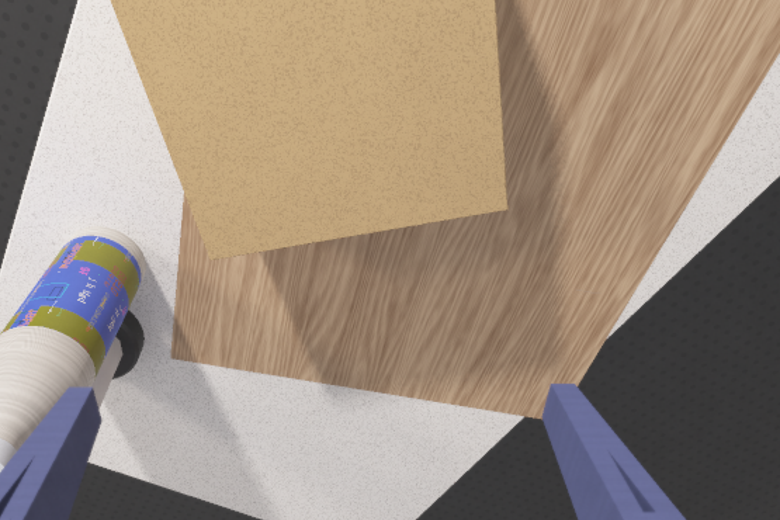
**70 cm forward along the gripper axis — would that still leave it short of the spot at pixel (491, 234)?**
no

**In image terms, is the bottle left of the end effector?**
yes

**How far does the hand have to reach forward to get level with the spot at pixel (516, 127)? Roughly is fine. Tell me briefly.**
Roughly 35 cm ahead of the tips.

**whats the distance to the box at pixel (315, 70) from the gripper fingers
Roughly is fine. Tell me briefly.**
It's 26 cm.

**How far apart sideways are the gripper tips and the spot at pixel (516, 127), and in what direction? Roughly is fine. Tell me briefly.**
It's 14 cm to the right.

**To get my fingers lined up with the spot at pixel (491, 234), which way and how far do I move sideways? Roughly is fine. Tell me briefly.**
Approximately 14 cm to the right.

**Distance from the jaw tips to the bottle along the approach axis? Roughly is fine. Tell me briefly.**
Approximately 22 cm.

